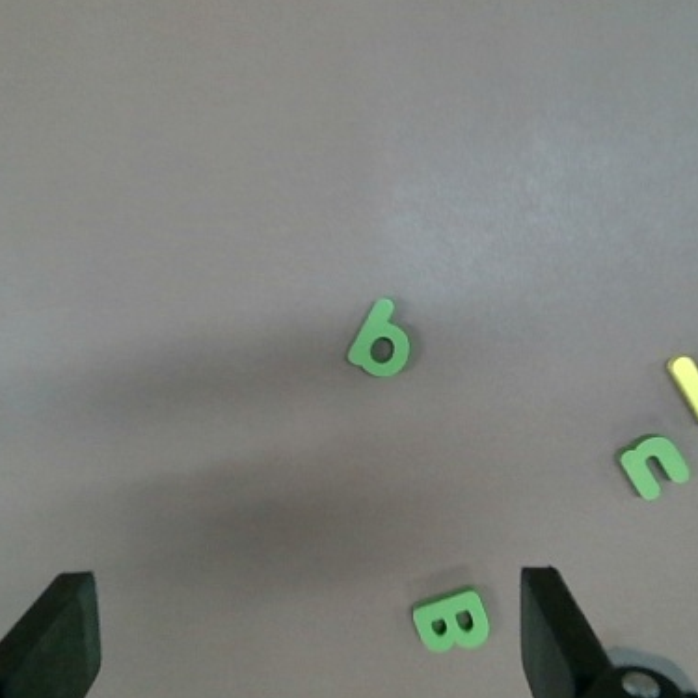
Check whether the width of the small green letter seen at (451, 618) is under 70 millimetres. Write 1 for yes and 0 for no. 1
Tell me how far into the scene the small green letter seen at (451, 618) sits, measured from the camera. approx. 321 millimetres
